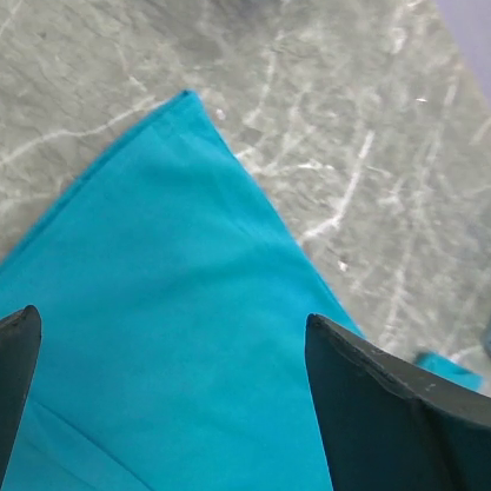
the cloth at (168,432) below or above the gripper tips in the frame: Below.
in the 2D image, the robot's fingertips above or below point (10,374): Above.
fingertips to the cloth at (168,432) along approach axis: 3.4 centimetres.
